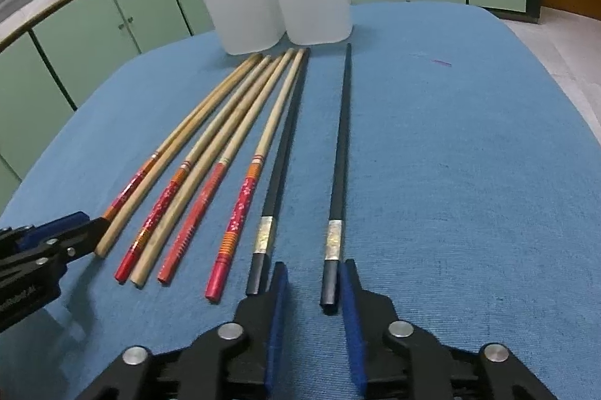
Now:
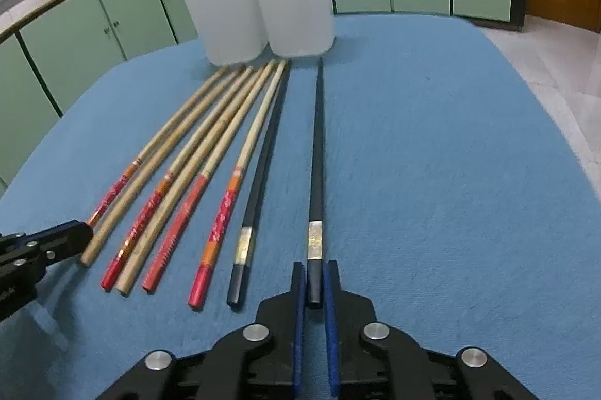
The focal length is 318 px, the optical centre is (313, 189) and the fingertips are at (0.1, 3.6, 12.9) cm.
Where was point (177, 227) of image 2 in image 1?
[194, 216]
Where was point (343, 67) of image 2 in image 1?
[361, 57]
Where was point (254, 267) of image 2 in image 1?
[274, 258]
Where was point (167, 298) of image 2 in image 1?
[183, 290]
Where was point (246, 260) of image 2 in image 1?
[266, 250]
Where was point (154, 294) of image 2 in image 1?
[170, 286]
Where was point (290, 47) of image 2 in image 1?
[308, 35]
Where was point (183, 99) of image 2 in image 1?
[199, 91]
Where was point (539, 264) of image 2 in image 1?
[559, 260]
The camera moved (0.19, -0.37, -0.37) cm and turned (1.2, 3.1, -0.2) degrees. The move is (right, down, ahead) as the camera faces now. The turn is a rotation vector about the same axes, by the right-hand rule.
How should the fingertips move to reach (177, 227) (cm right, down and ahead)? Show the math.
In image 1: (194, 216)
Lens distortion: small
Corrected for the turn = (194, 216) rotated by (-1.2, -3.1, 0.2) degrees = (174, 223)
Parallax in y = 223 - 227 = -4 px, too small to triangulate
Depth: about 16.3 cm
Right of the camera: about -7.5 cm
Down from the camera: about 2.1 cm
Offset = (right, down, depth) - fingertips = (-7.5, 2.1, 16.3) - (0.1, 3.6, 12.9) = (-7.6, -1.5, 3.4) cm
Between the fingers? no
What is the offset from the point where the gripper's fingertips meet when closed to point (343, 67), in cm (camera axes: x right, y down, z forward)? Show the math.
In image 1: (361, 57)
Lens distortion: small
Corrected for the turn = (361, 57) rotated by (-1.2, -3.1, 0.2) degrees = (344, 66)
Parallax in x = 344 - 343 = 1 px, too small to triangulate
Depth: about 26.8 cm
Right of the camera: about 2.7 cm
Down from the camera: about -11.0 cm
Offset = (right, down, depth) - fingertips = (2.7, -11.0, 26.8) - (0.1, 3.6, 12.9) = (2.6, -14.6, 13.9) cm
Between the fingers? no
